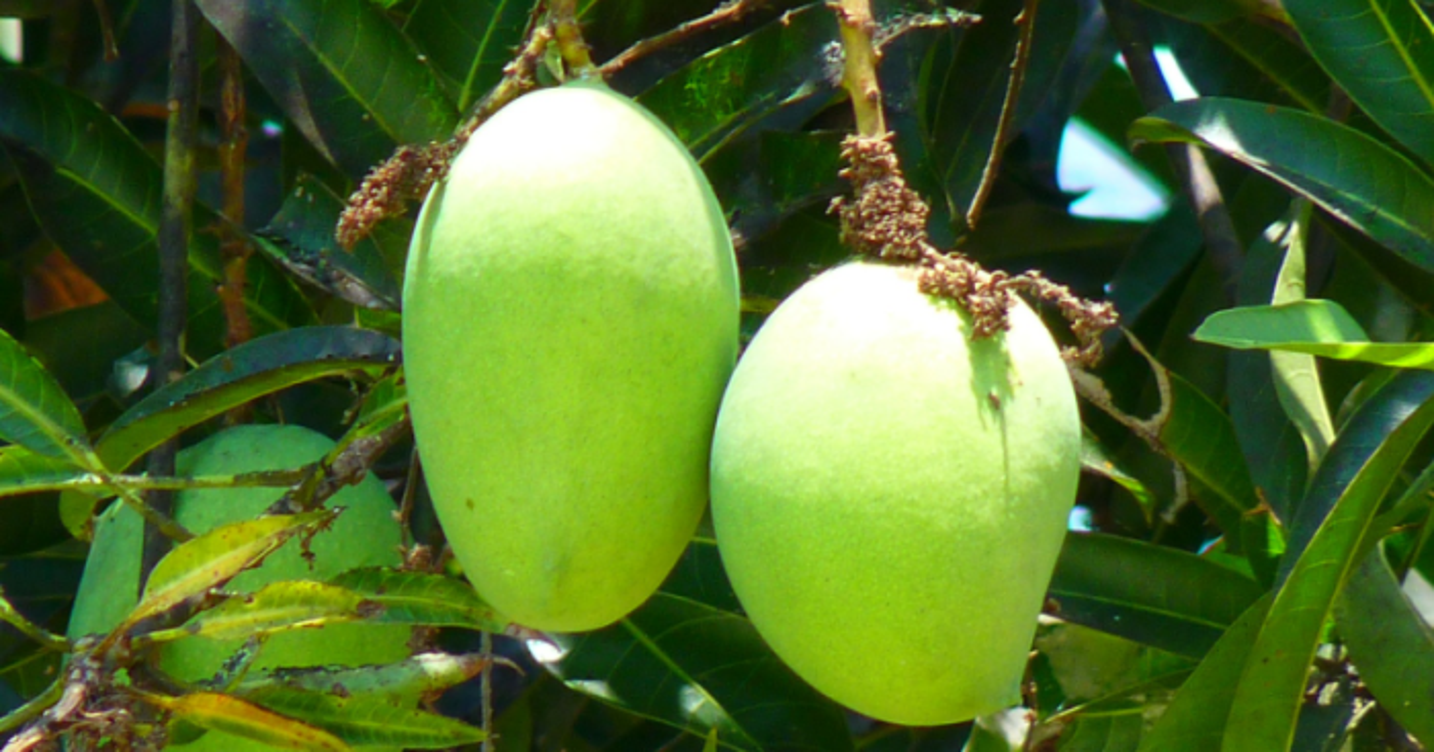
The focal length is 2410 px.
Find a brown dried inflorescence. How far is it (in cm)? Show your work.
Position in the image: (953, 271)
Endpoints: (842, 175), (1099, 355)
Span in pixels = √((1099 - 842)² + (355 - 175)²) = 314 px
Physical span ≈ 6.4 cm
Depth = focal length × physical span / span in pixels = 2410 × 6.4 / 314 = 49.1 cm
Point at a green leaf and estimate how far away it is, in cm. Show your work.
Position in the image: (242, 384)
Endpoints: (97, 445), (386, 335)
Span in pixels = √((386 - 97)² + (445 - 335)²) = 309 px
Physical span ≈ 7.3 cm
Depth = focal length × physical span / span in pixels = 2410 × 7.3 / 309 = 56.9 cm
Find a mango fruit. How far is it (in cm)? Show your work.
Position in the image: (568, 355)
Endpoints: (560, 630), (576, 85)
Span in pixels = √((576 - 560)² + (630 - 85)²) = 545 px
Physical span ≈ 10.8 cm
Depth = focal length × physical span / span in pixels = 2410 × 10.8 / 545 = 47.8 cm
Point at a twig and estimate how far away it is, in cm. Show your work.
Position in the image: (232, 195)
Endpoints: (220, 35), (240, 421)
Span in pixels = √((240 - 220)² + (421 - 35)²) = 387 px
Physical span ≈ 10.4 cm
Depth = focal length × physical span / span in pixels = 2410 × 10.4 / 387 = 64.8 cm
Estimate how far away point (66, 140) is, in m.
0.660
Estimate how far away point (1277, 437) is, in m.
0.606
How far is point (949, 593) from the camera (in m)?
0.456
